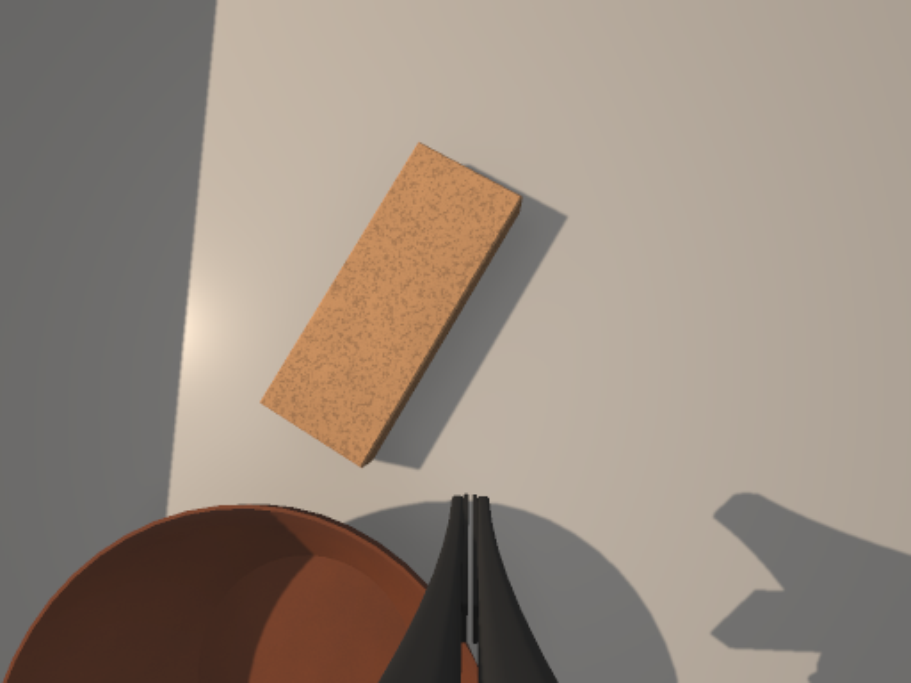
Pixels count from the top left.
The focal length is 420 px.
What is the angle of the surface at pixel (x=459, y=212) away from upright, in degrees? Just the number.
90
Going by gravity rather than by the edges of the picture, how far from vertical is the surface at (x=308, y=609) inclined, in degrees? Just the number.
90
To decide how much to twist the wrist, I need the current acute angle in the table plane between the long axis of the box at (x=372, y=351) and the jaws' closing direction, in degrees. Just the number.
60
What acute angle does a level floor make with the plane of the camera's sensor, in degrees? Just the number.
7
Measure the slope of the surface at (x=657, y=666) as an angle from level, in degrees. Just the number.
0
